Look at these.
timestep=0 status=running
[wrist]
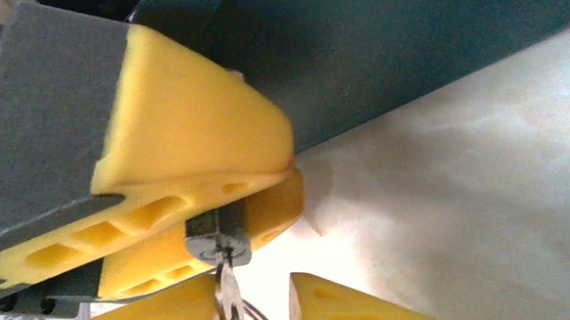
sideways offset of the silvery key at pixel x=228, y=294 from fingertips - left by 7 mm
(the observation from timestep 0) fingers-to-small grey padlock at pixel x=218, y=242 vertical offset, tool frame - up by 11 mm
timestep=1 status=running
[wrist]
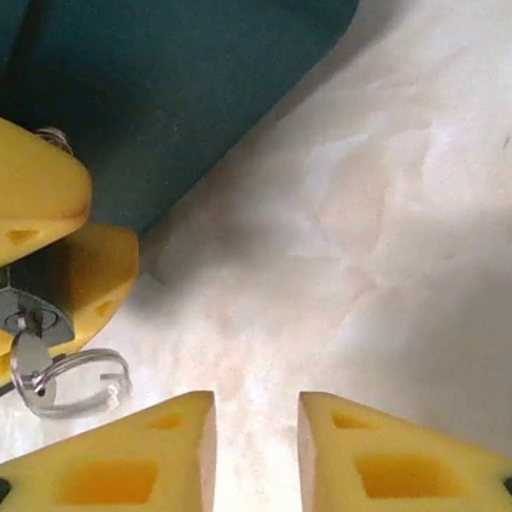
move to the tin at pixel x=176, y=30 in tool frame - left by 17 mm / up by 55 mm / forward by 51 mm
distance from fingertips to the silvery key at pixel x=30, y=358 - 61 mm
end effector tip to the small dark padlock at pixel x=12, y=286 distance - 57 mm
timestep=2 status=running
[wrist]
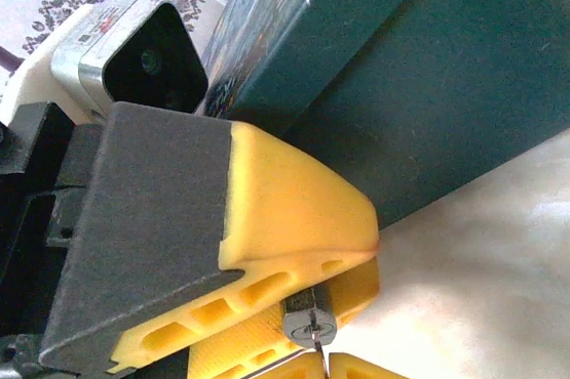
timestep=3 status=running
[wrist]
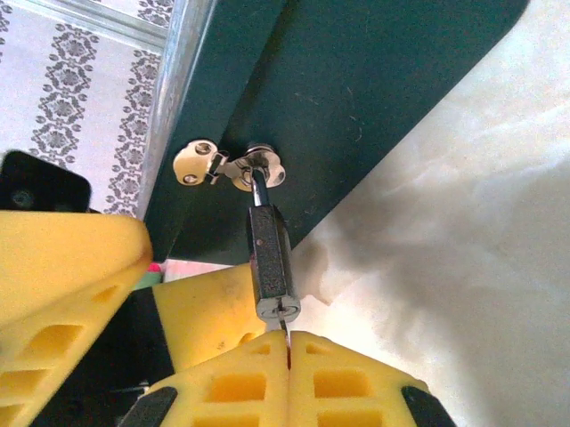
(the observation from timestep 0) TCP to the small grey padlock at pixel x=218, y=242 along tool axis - 5 mm
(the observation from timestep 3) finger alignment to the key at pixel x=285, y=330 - left by 1 mm / up by 7 mm
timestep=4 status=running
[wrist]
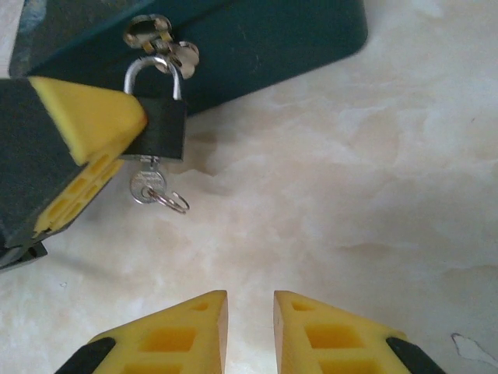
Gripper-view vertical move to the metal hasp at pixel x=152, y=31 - up
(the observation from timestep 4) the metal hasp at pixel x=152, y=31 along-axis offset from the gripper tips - 76 mm
